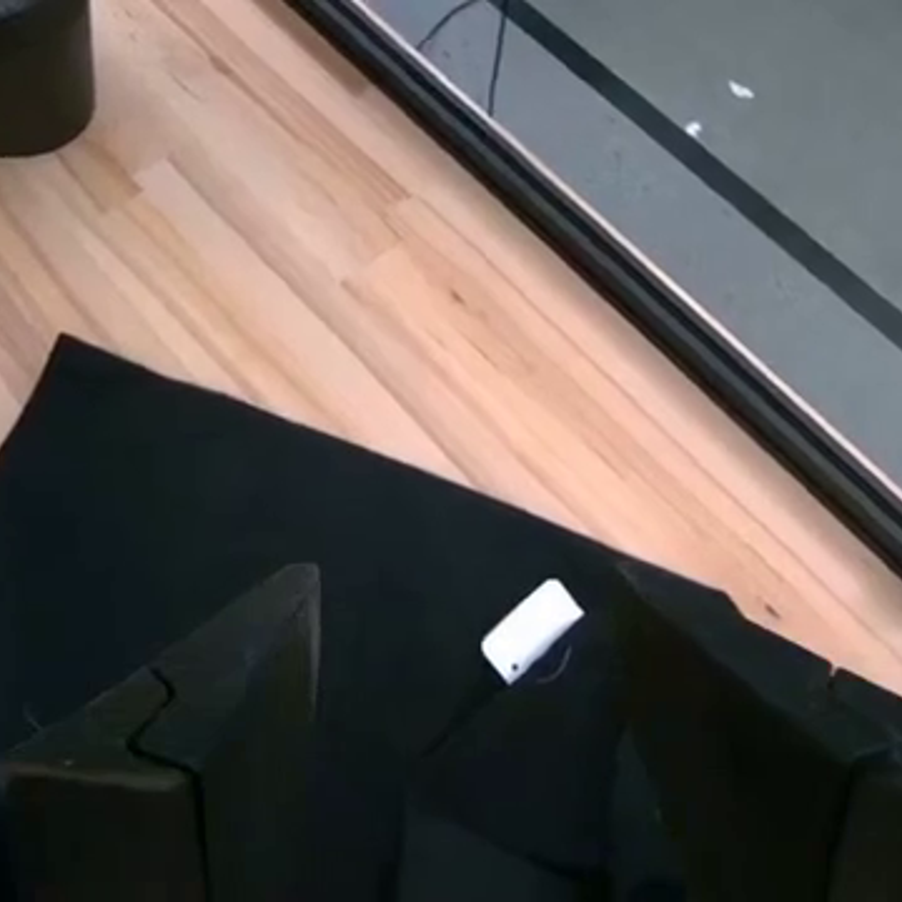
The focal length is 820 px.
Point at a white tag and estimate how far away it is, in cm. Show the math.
Position in the image: (532, 627)
Endpoints: (494, 665), (568, 591)
Span in the image = √((568 - 494)² + (665 - 591)²) = 105 px
Real span ≈ 4.9 cm
Distance = focal length × real span / span in the image = 820 × 4.9 / 105 = 38.3 cm
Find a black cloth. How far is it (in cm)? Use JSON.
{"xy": [159, 492], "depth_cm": 37.6}
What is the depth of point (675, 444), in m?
0.419
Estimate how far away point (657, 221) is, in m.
1.584
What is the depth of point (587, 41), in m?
1.761
